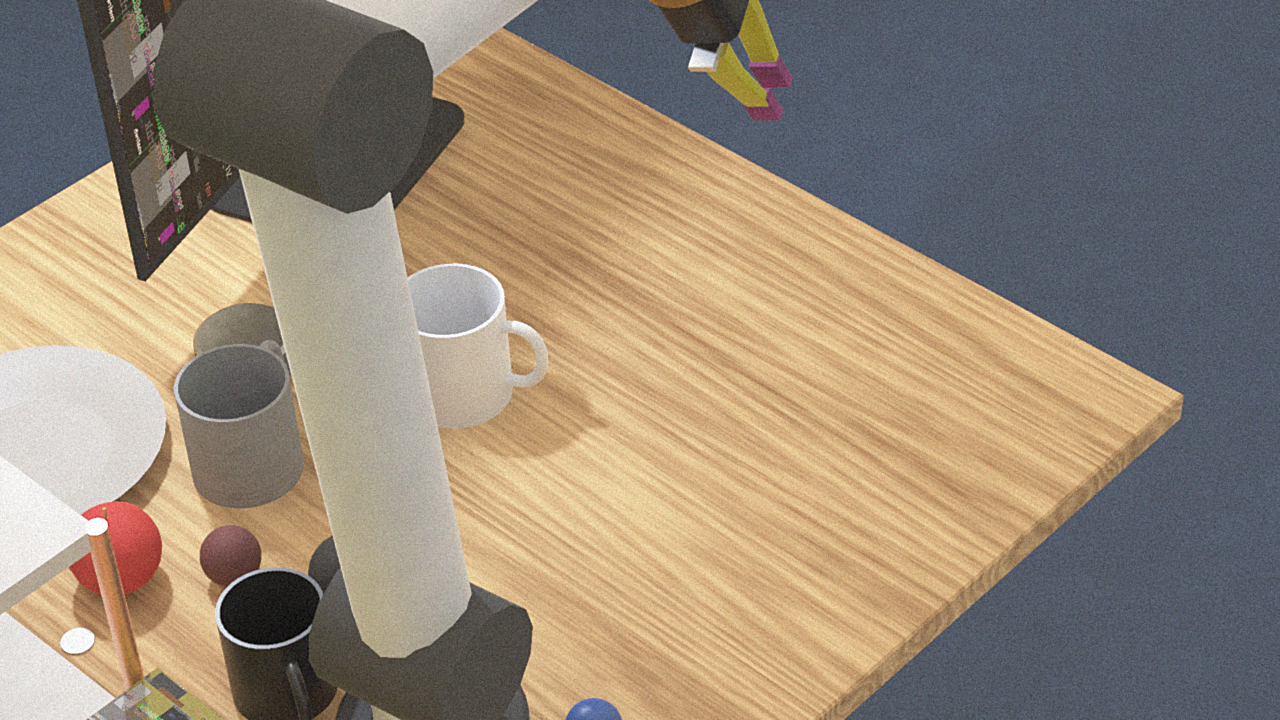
How far away does pixel (280, 711) sit from the point where this was shot, in meters? Answer in JSON. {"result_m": 1.95}
Looking at this photo, what's the depth of pixel (1027, 295), in meters? Answer in JSON. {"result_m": 3.57}
Can you tell me which is farther away, pixel (1213, 195) or the mug at (472, 356)? Answer in JSON. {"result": "pixel (1213, 195)"}
How far back from the lens is the coin at (77, 641), in meters? Answer in JSON. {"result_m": 2.03}
Compute the depth of the ball at (229, 554) in camera coordinates. [meters] Answer in JSON. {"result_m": 2.04}
In this picture, how far from the camera is pixel (27, 526), in meters? Answer in JSON. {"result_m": 1.82}
Is the camera more than 4.8 m away from pixel (155, 434)? Answer in JSON. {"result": false}
